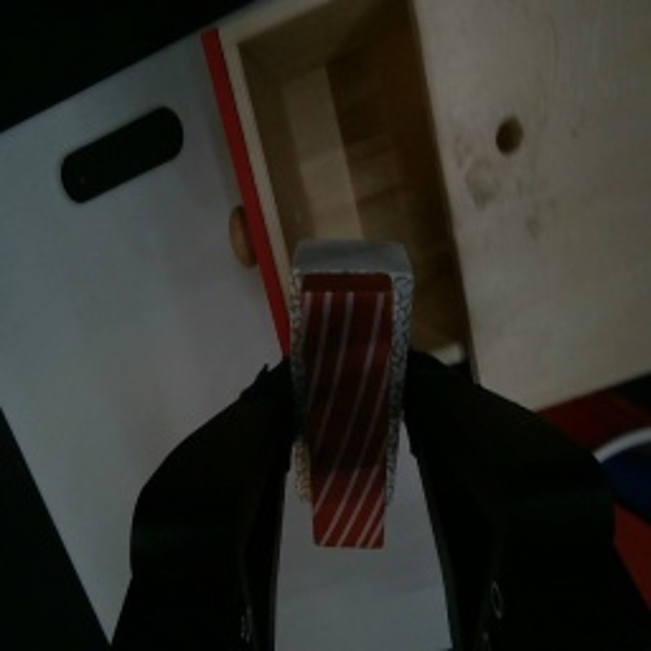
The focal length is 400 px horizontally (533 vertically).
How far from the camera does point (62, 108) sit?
0.23 metres

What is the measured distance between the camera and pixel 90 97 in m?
0.23

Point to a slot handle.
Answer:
(123, 156)

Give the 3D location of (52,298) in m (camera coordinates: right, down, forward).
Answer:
(-0.176, -0.012, 0.252)

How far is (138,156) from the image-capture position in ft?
0.78

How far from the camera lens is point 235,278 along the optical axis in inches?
9.87

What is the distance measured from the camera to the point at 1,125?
0.766ft

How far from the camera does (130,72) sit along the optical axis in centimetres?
22.9

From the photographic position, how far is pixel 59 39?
8.83 inches

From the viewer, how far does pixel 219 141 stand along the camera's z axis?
237mm
